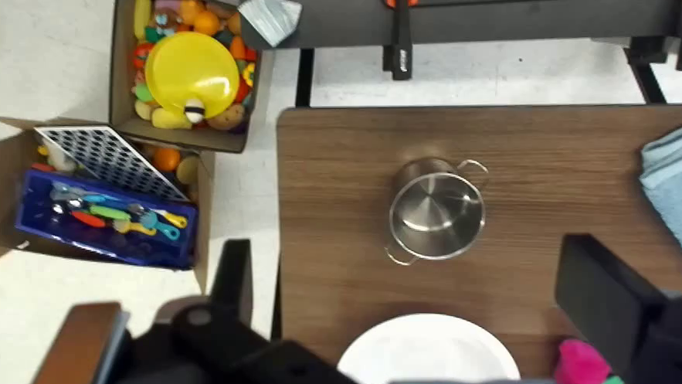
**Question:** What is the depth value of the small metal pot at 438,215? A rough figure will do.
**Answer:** The photo places the small metal pot at 438,215 at a depth of 66 cm.

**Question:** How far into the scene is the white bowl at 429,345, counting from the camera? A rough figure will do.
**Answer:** In this image, the depth of the white bowl at 429,345 is roughly 69 cm.

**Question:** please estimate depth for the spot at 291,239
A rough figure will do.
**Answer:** Relative to the camera, the spot at 291,239 sits at a depth of 69 cm.

